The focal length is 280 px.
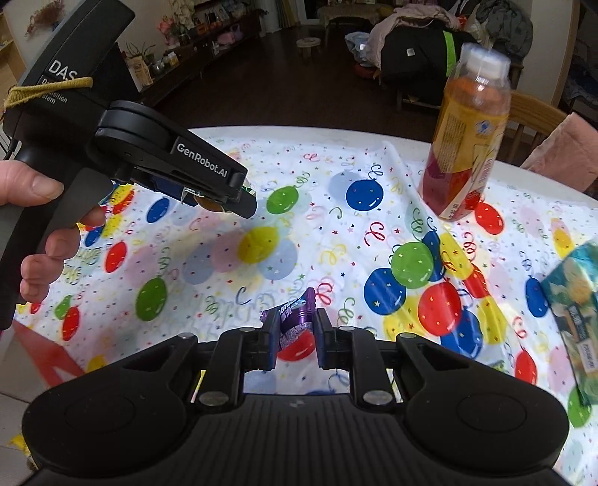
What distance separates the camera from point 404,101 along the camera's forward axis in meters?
1.510

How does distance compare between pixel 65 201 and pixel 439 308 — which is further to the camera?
pixel 439 308

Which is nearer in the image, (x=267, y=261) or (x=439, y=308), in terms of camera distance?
(x=439, y=308)

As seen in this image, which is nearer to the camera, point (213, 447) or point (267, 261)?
point (213, 447)

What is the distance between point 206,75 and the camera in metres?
2.536

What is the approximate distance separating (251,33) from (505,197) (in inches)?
164.32

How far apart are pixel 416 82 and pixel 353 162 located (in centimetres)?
141.5

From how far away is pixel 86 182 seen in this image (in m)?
0.115

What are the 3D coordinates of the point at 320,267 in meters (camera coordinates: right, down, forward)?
(0.024, 0.018, 0.271)

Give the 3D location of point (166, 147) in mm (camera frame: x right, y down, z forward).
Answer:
(-59, -47, 111)

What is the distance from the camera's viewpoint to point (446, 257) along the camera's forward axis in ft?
0.782

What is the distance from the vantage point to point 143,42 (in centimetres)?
189.3

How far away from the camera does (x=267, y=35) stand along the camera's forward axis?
3.267 m

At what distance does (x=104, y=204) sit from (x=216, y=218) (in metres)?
0.241

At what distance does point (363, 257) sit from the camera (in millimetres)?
270

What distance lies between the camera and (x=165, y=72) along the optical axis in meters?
2.055

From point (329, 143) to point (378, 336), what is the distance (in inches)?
10.71

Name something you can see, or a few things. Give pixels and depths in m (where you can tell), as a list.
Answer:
- orange snack (207, 204)
- small purple candy (293, 316)
- tablecloth (336, 232): 0.290 m
